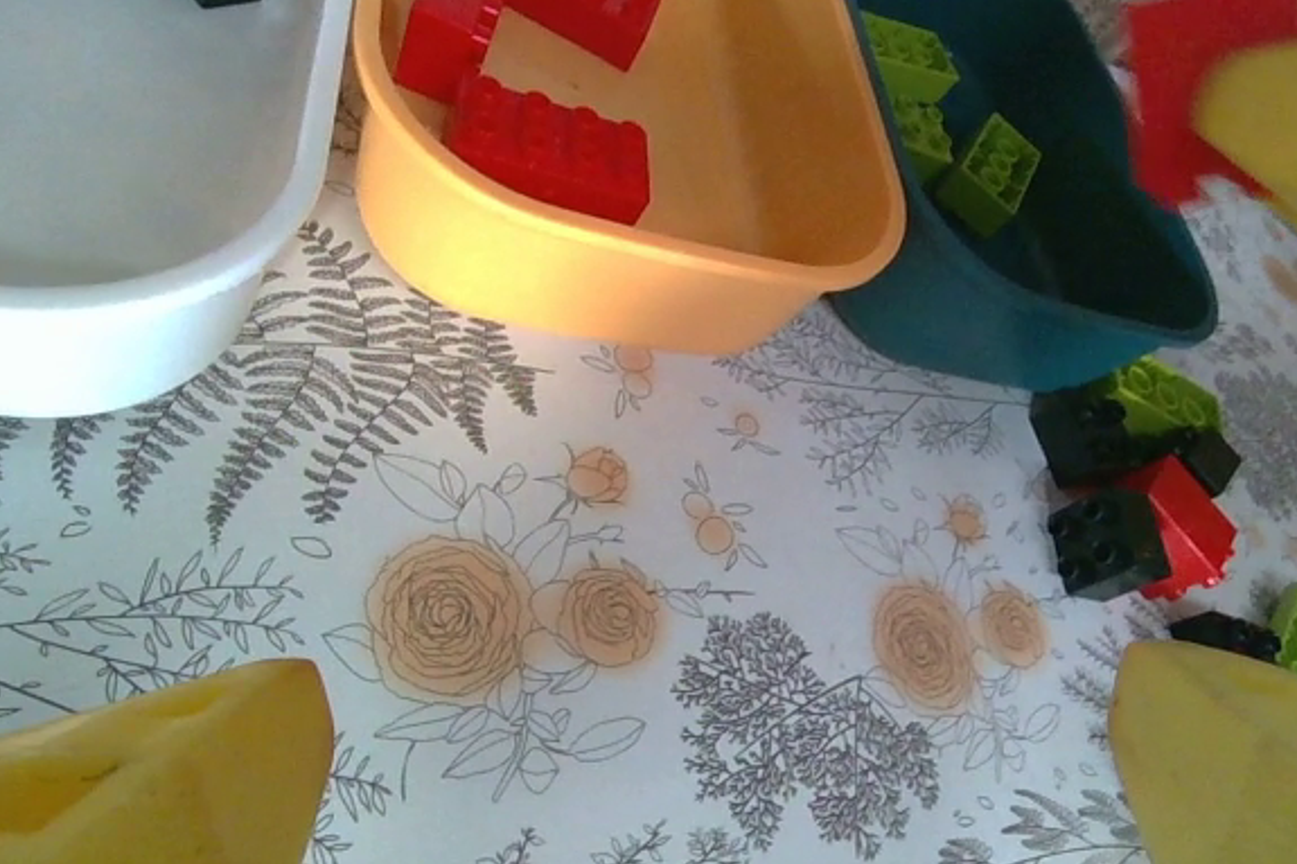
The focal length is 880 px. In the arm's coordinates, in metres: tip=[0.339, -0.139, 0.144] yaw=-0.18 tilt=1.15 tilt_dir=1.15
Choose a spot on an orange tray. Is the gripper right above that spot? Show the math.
Orange tray: at (777, 208)
Spot straight below the gripper: (432, 856)
Error right in the image ~ 0.081 m
Error up in the image ~ 0.212 m
Image right, in the arm's axes = (cos(yaw), sin(yaw)) = (cos(-0.18), sin(-0.18)) = (0.984, -0.179)
Image up, in the arm's axes = (-sin(yaw), cos(yaw)) = (0.179, 0.984)
Move = error right * image right + error up * image up = 0.081 * (0.984, -0.179) + 0.212 * (0.179, 0.984) = (0.118, 0.194) m
New position = tip + move = (0.339, -0.139) + (0.118, 0.194) = (0.457, 0.055) m
Length of the move = sqrt(0.118**2 + 0.194**2) = 0.227 m
Lined up (within 0.02 m)? 0.227 >= 0.02, so no
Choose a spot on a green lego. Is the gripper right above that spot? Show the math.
Green lego: at (982, 190)
Spot straight below the gripper: (432, 856)
Error right in the image ~ 0.184 m
Error up in the image ~ 0.266 m
Image right, in the arm's axes = (cos(yaw), sin(yaw)) = (cos(-0.18), sin(-0.18)) = (0.984, -0.179)
Image up, in the arm's axes = (-sin(yaw), cos(yaw)) = (0.179, 0.984)
Move = error right * image right + error up * image up = 0.184 * (0.984, -0.179) + 0.266 * (0.179, 0.984) = (0.229, 0.229) m
New position = tip + move = (0.339, -0.139) + (0.229, 0.229) = (0.568, 0.090) m
Length of the move = sqrt(0.229**2 + 0.229**2) = 0.324 m
Lined up (within 0.02 m)? 0.324 >= 0.02, so no
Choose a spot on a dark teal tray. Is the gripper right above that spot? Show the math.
Dark teal tray: at (1092, 280)
Spot straight below the gripper: (432, 856)
Error right in the image ~ 0.245 m
Error up in the image ~ 0.240 m
Image right, in the arm's axes = (cos(yaw), sin(yaw)) = (cos(-0.18), sin(-0.18)) = (0.984, -0.179)
Image up, in the arm's axes = (-sin(yaw), cos(yaw)) = (0.179, 0.984)
Move = error right * image right + error up * image up = 0.245 * (0.984, -0.179) + 0.240 * (0.179, 0.984) = (0.284, 0.192) m
New position = tip + move = (0.339, -0.139) + (0.284, 0.192) = (0.623, 0.053) m
Length of the move = sqrt(0.284**2 + 0.192**2) = 0.343 m
Lined up (within 0.02 m)? 0.343 >= 0.02, so no
